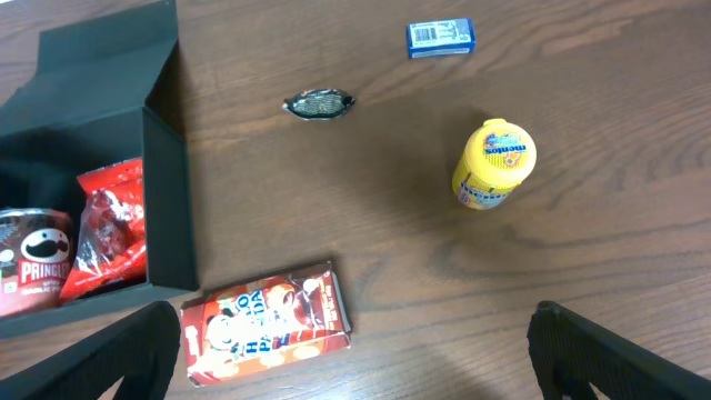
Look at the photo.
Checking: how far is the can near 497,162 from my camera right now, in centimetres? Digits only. 29.2
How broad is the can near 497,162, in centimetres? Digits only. 5.3
